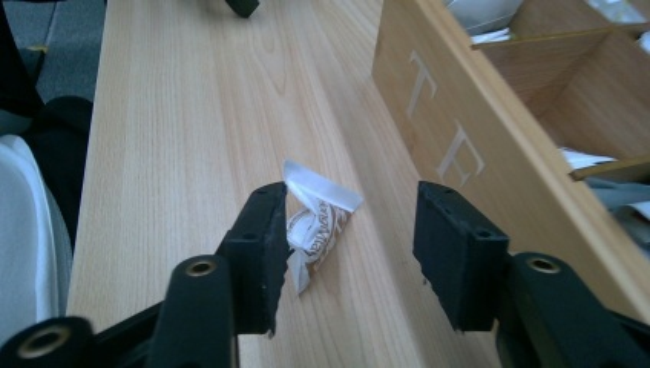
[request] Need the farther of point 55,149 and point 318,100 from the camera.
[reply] Point 55,149 is deeper.
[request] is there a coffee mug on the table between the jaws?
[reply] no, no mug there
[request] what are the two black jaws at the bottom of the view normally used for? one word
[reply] gripping
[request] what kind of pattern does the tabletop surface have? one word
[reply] woodgrain
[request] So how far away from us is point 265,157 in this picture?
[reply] Looks like 8.0 inches.
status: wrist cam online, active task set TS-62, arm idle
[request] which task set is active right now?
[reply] The active task set is TS-62.
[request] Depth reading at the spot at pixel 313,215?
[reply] About 6.6 inches.
